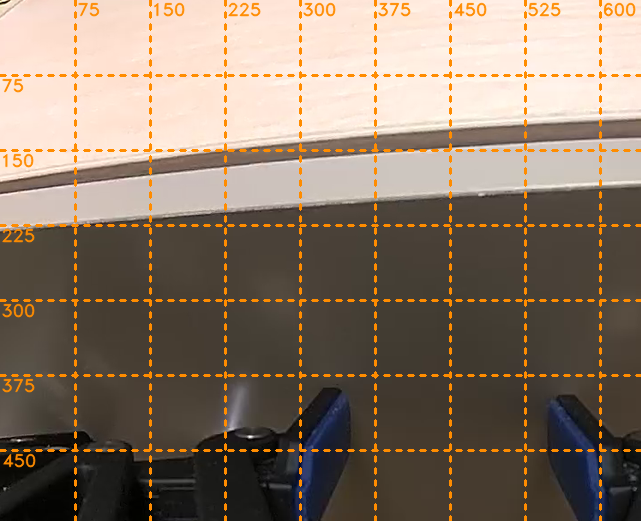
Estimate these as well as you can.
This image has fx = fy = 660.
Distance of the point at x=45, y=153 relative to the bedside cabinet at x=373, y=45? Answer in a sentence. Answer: The bedside cabinet at x=373, y=45 and the point at x=45, y=153 are 8.7 centimetres apart.
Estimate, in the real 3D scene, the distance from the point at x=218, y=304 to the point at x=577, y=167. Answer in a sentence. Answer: The point at x=218, y=304 and the point at x=577, y=167 are 7.1 centimetres apart.
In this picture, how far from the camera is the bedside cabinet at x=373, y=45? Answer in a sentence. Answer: Along the camera's viewing axis, the bedside cabinet at x=373, y=45 is 16.1 centimetres out.
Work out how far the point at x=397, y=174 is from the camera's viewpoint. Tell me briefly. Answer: The depth at the point at x=397, y=174 is 10.9 centimetres.
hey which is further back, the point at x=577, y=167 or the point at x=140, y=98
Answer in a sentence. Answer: Of the pair the point at x=577, y=167 and the point at x=140, y=98, the one farther out is the point at x=140, y=98.
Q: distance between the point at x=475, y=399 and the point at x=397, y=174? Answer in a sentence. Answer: The point at x=475, y=399 and the point at x=397, y=174 sit about 5.3 centimetres from each other.
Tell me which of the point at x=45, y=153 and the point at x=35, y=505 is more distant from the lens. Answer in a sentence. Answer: Comparing the point at x=35, y=505 and the point at x=45, y=153, the more distant object is the point at x=45, y=153.
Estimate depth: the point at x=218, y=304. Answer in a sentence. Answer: Judging by eye, the point at x=218, y=304 is 12.9 centimetres from the camera.
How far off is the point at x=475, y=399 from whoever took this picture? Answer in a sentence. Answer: From where the picture was taken, the point at x=475, y=399 is about 13.4 centimetres away.
